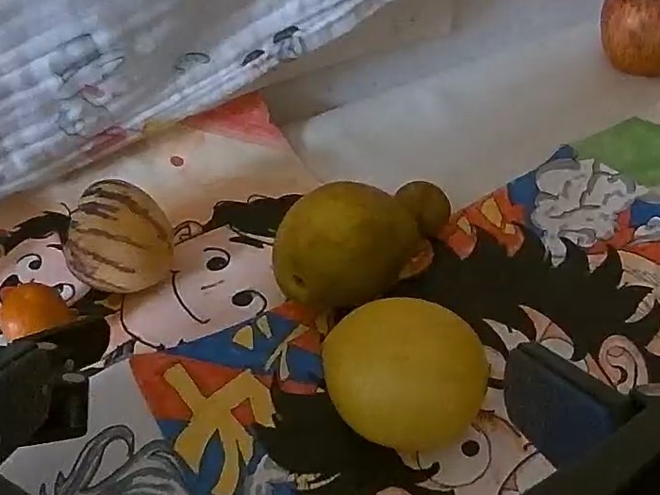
Not the length, the width: how wide is the yellow fruit seen at 407,369? About 6 cm
What's the z-distance of the orange seen at 30,309 from the camera? About 30 cm
Looking at the picture, what's the actual width of the striped tan melon? About 5 cm
Can you tell how far the yellow fruit seen at 407,369 is from the camera? About 24 cm
